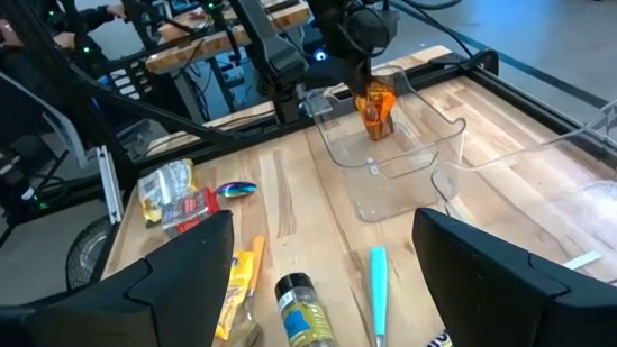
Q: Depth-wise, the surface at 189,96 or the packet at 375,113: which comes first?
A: the packet at 375,113
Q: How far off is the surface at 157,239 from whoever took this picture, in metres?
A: 0.592 m
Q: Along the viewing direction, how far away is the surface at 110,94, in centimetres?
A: 64.3 cm
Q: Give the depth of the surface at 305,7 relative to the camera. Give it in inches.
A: 63.3 in
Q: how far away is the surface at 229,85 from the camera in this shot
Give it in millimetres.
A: 2872 mm
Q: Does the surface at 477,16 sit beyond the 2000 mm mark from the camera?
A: yes
